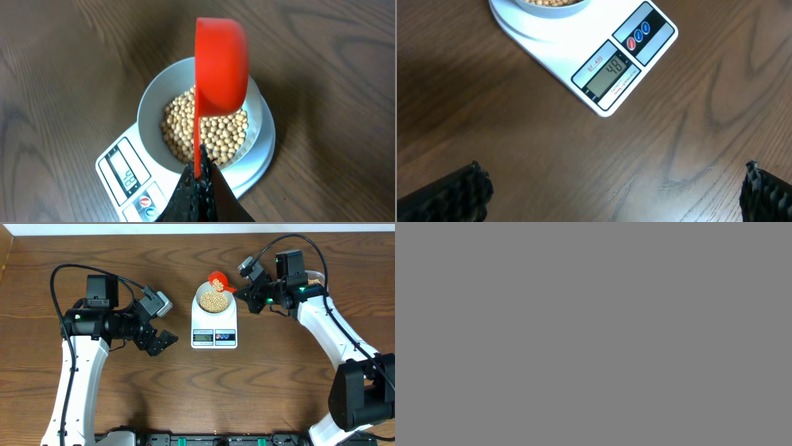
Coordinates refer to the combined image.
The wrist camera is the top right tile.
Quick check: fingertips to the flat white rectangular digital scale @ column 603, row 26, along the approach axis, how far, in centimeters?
24.9
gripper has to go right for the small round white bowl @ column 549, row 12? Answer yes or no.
No
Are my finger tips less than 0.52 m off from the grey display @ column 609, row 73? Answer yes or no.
Yes
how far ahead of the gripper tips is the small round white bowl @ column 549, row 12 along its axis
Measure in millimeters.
195
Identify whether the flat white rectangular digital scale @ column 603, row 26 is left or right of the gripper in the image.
left
